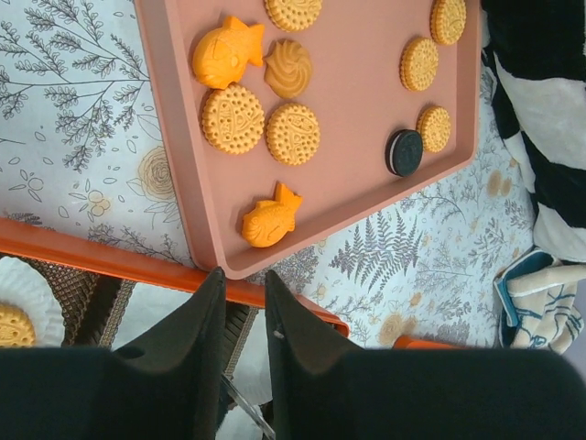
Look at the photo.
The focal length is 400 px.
Query: Do you know how far the fingertips are from the orange fish-shaped cookie located at <229, 46>?
(a) 17 centimeters (b) 11 centimeters
Result: a
Query: Must the end effector translate rightward to align with the pink tray located at <362, 103>?
(a) No (b) Yes
Result: b
Query: remaining fingertip advance to the pink tray located at <362, 103>?
(a) 11 centimeters (b) 23 centimeters (c) 2 centimeters (d) 5 centimeters
Result: b
